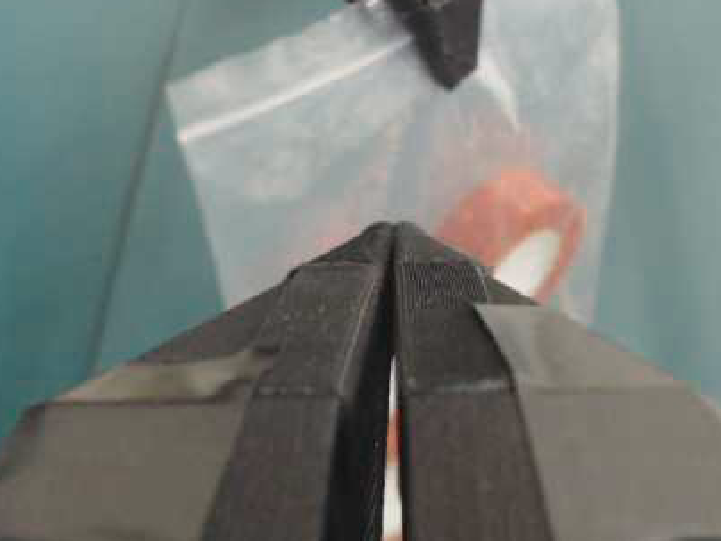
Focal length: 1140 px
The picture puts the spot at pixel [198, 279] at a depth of 50.1 cm.
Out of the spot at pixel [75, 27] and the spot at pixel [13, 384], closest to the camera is the spot at pixel [13, 384].
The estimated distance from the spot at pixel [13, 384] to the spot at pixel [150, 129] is 16.3 cm.
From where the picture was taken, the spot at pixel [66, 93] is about 60.5 cm away.
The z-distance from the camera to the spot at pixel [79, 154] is 56.9 cm.
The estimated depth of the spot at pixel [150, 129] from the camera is 57.9 cm.
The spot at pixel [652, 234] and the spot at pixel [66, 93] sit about 31.4 cm from each other.
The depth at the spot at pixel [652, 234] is 50.0 cm.
